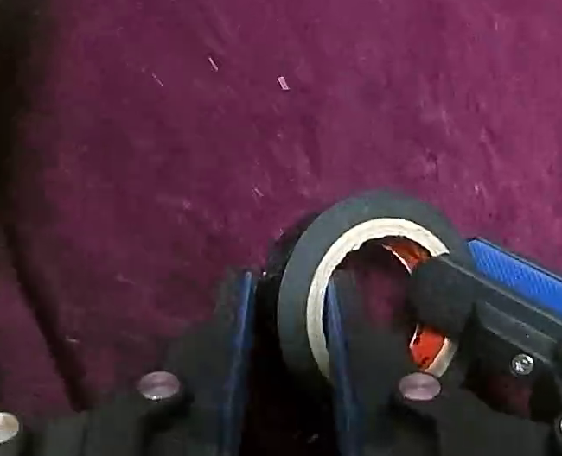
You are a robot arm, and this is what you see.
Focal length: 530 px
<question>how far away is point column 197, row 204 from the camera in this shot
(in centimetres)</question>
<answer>15.0 cm</answer>
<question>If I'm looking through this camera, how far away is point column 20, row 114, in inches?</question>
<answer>5.4 in</answer>
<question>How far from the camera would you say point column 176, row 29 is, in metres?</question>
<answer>0.161 m</answer>
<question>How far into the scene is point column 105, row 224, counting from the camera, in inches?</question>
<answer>5.5 in</answer>
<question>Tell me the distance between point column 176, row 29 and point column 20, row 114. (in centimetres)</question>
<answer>5.8 cm</answer>
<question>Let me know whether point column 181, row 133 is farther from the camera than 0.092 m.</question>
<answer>yep</answer>
